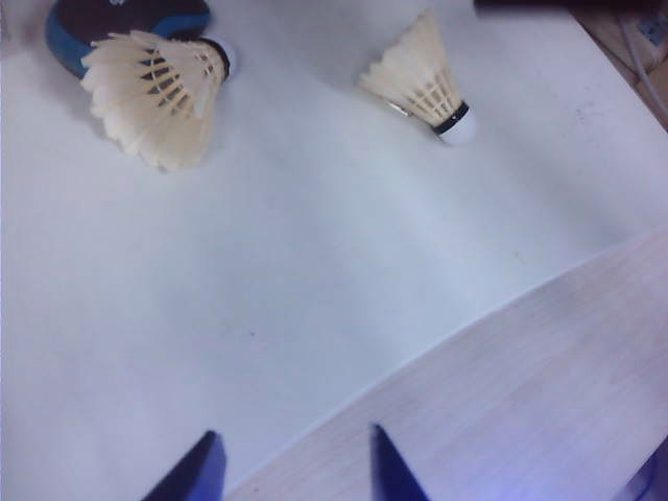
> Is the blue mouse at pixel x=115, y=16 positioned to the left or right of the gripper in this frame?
Left
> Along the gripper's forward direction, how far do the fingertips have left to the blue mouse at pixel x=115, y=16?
Approximately 20.0 centimeters
